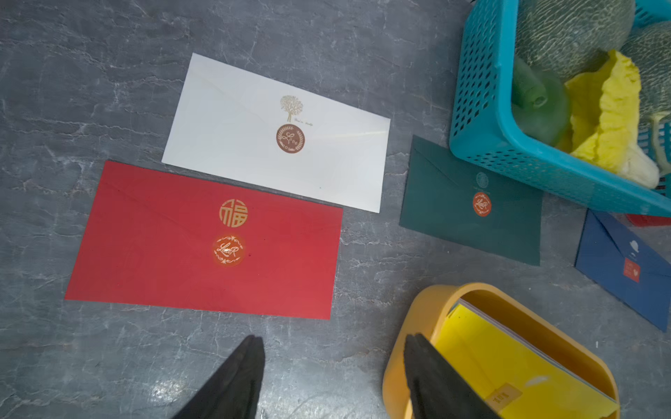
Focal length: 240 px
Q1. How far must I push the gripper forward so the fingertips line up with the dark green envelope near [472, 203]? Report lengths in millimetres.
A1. About 214 mm

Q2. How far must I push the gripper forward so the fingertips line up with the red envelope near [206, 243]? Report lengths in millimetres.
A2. About 120 mm

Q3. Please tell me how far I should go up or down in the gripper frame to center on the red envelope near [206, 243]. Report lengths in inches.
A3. Down 1.4 in

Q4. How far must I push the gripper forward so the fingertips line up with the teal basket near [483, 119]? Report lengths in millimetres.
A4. About 182 mm

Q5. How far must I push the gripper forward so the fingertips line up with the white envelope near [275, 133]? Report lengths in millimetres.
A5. About 192 mm

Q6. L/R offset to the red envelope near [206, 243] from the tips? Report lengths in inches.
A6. Left 4.6 in

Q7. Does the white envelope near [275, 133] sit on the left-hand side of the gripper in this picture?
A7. Yes

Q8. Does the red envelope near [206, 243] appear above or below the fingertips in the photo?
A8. Above

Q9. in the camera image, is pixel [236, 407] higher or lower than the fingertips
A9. Lower

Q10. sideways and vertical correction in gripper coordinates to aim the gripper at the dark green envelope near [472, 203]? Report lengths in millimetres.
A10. Right 181 mm and down 41 mm

